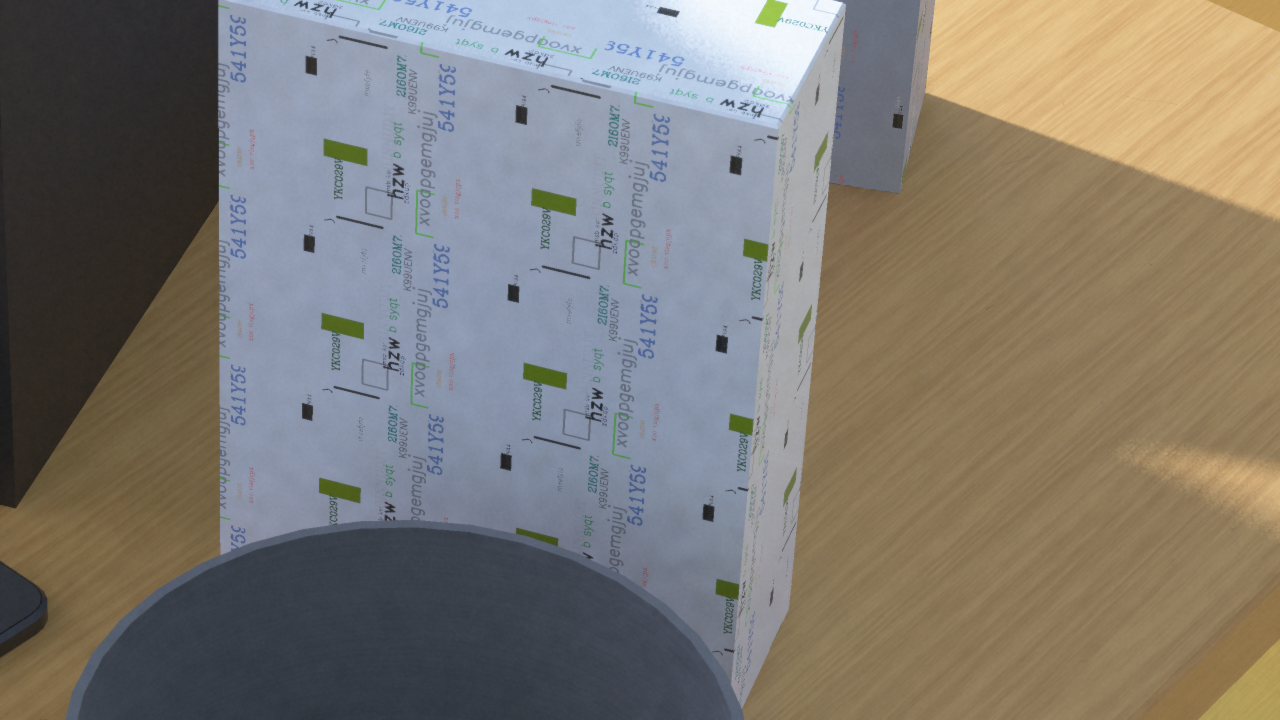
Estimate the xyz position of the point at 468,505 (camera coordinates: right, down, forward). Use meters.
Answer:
(-0.047, 0.040, 1.306)

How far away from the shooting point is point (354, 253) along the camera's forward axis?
1.267 metres

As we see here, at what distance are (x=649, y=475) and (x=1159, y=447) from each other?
22.3cm

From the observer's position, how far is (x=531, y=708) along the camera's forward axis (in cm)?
127.6

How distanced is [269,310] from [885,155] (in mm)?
302

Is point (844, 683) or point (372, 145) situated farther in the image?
point (844, 683)

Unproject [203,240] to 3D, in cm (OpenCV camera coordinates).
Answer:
(-13.7, -3.7, 149.7)

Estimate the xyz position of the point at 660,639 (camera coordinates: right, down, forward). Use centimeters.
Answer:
(0.5, 7.2, 123.1)

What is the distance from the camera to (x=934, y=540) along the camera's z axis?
1.402 metres

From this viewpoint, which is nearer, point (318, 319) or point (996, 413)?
point (318, 319)

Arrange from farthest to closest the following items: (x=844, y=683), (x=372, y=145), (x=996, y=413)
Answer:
(x=996, y=413)
(x=844, y=683)
(x=372, y=145)

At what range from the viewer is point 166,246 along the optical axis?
1.473 meters

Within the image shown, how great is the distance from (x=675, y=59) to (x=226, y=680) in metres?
0.203

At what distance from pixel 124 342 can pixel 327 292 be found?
0.629 feet

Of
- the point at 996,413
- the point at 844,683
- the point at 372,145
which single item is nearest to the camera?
the point at 372,145

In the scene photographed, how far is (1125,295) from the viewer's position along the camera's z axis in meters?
1.500

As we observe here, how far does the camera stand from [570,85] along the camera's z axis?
1211 millimetres

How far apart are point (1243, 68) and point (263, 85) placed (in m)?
0.468

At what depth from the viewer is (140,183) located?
1434 mm

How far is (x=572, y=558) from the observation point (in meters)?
1.241

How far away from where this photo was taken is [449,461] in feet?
4.263

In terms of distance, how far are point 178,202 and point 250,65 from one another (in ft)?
0.785

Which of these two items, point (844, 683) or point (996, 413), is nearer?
point (844, 683)
